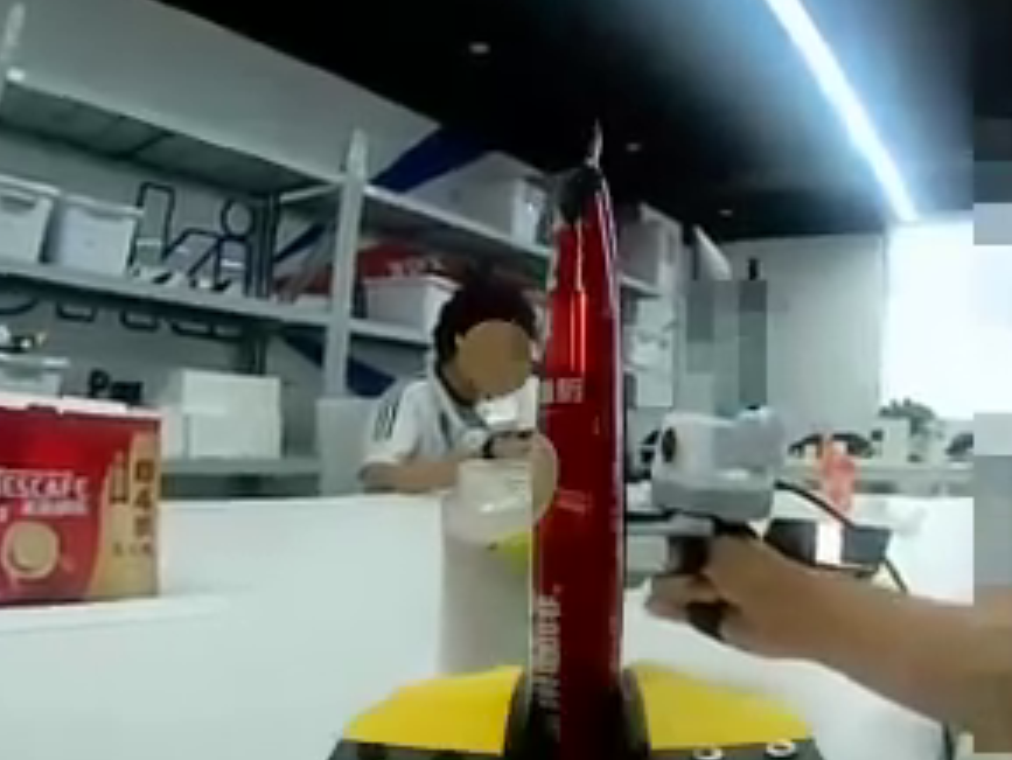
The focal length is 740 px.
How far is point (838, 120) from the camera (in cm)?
417.7
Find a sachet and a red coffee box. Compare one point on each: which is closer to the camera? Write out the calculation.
Sachet: at (579, 534), depth ≈ 9.8 cm
Red coffee box: at (36, 502), depth ≈ 47.8 cm
Comparison: 9.8 < 47.8
Closer: sachet
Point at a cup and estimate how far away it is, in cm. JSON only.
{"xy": [488, 569], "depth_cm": 38.8}
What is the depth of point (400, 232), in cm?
356.3
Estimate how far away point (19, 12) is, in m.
1.53
